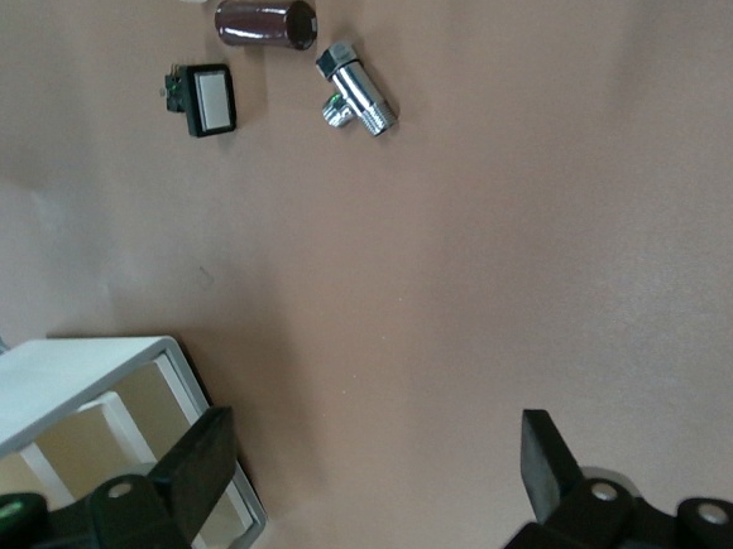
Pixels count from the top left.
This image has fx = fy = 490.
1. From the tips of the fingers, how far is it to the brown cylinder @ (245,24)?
26.6 centimetres
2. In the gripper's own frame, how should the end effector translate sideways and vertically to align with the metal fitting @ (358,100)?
2.0 centimetres left, then 14.2 centimetres up
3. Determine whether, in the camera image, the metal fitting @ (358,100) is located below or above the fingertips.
above
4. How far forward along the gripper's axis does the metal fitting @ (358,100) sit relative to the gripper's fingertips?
14.6 centimetres
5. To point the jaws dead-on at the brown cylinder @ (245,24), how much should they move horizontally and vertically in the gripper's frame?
9.2 centimetres left, then 19.2 centimetres up
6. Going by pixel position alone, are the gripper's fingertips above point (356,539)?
yes
